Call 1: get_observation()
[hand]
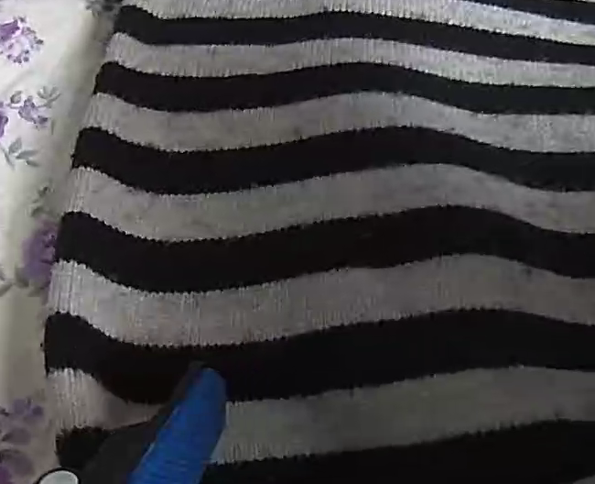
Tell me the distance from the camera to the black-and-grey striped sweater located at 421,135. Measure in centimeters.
I'd estimate 15.7 cm.
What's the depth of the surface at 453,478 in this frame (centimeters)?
The camera is 10.9 cm from the surface at 453,478.
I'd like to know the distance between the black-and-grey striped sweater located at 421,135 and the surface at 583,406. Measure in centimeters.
Just about 8.7 cm.
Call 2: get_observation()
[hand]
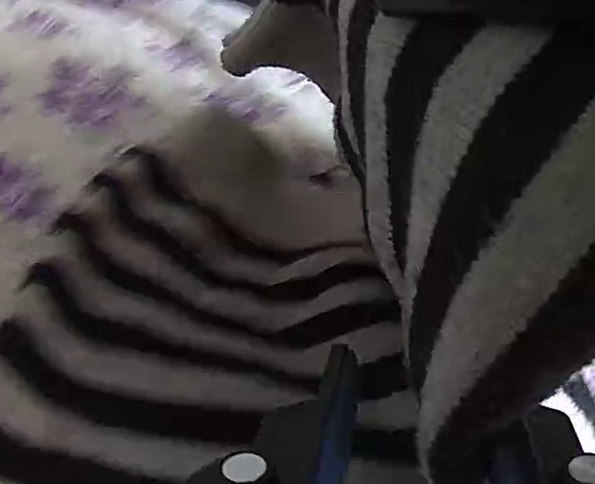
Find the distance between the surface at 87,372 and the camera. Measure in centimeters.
Approximately 17.7 cm.
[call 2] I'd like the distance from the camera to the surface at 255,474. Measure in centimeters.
Around 7.7 cm.
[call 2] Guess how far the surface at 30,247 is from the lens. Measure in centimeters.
Its depth is about 23.3 cm.
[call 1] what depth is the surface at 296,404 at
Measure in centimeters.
Depth: 12.3 cm.
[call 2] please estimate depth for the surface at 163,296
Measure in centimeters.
It's 21.6 cm away.
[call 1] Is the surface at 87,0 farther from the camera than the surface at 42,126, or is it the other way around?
The surface at 87,0 sits farther back.
